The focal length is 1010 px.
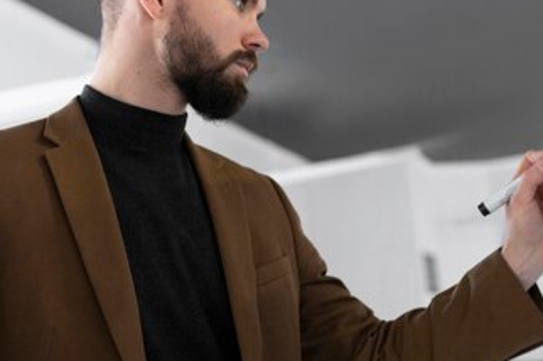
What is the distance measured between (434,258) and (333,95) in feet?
9.91

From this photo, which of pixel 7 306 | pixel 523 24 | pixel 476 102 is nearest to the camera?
pixel 7 306

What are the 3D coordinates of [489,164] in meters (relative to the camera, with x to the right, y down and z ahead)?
(2.04, -0.15, 9.54)

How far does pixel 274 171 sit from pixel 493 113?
173 centimetres

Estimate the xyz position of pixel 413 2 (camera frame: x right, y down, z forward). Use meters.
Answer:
(0.74, -0.93, 5.33)

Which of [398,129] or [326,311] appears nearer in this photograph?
[326,311]

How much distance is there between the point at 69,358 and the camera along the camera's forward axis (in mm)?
1137

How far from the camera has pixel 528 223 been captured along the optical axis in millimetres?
1295

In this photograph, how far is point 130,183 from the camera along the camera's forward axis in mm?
1315

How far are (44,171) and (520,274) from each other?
62 centimetres

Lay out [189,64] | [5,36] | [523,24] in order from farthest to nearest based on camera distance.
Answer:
1. [523,24]
2. [5,36]
3. [189,64]

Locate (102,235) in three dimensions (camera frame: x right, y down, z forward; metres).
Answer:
(-0.20, 0.07, 1.20)

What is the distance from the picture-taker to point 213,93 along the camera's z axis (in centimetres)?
136

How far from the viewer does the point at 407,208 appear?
28.1ft

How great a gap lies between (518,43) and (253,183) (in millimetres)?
5116

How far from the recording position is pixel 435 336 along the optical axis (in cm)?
133

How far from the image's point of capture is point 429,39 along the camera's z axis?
6.04m

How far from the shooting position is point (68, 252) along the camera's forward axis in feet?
3.90

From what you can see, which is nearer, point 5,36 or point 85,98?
point 85,98

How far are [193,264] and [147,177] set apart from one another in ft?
0.45

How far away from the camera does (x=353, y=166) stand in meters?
7.28

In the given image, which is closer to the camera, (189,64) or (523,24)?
(189,64)

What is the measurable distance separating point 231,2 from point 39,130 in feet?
1.05
